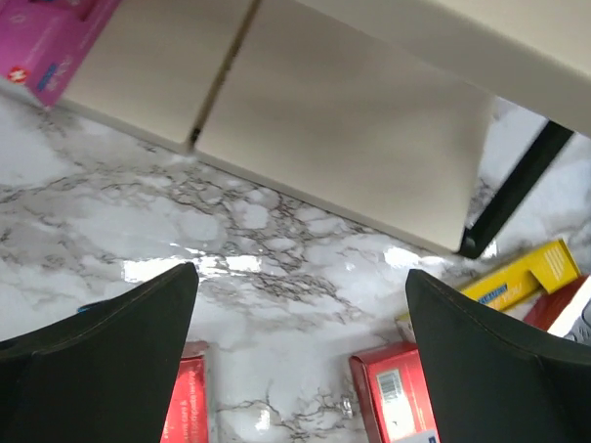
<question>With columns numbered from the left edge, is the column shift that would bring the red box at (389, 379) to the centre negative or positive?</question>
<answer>negative</answer>
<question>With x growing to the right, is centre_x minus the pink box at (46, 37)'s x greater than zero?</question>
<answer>yes</answer>
